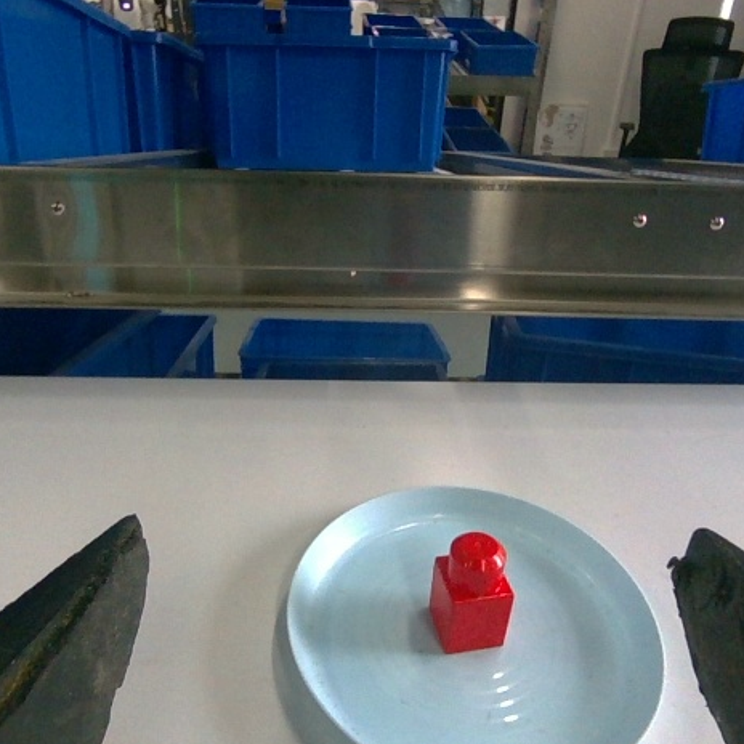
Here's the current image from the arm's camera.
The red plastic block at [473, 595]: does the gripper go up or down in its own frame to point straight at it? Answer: down
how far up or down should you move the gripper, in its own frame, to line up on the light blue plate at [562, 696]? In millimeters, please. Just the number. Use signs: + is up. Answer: -194
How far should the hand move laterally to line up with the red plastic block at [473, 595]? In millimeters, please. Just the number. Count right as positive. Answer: 45
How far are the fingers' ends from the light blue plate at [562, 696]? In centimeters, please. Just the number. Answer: 23.8
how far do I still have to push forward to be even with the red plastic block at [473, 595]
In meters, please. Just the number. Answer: 0.136
